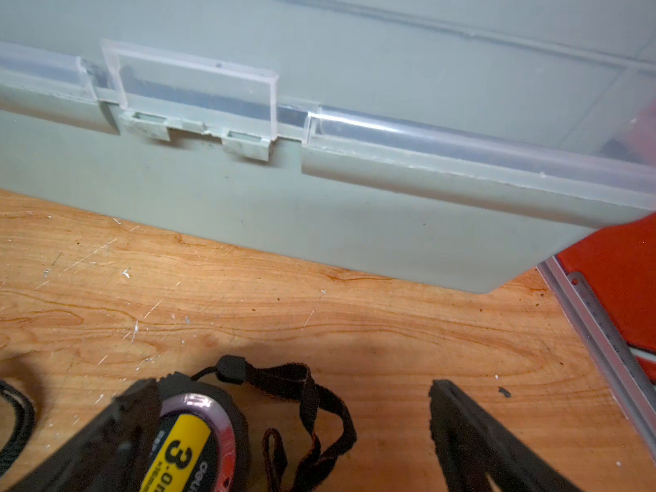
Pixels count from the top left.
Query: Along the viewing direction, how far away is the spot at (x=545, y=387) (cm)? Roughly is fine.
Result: roughly 20 centimeters
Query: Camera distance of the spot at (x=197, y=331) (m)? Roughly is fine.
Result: roughly 0.17 meters
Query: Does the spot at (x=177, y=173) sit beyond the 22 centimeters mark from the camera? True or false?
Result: false
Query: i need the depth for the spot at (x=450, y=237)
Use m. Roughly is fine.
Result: roughly 0.17 meters
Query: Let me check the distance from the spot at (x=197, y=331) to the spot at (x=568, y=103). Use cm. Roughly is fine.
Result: roughly 22 centimeters
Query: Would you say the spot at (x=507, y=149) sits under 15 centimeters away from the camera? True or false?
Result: true
